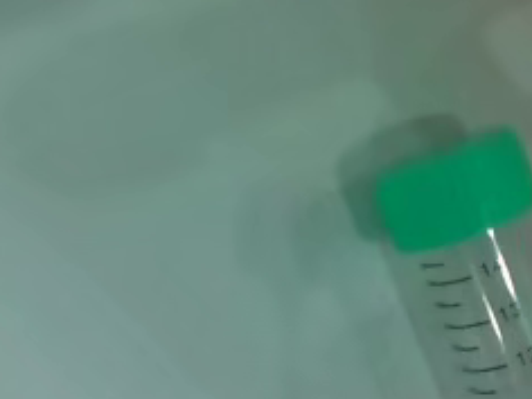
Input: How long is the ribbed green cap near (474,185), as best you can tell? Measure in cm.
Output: Around 2.0 cm.
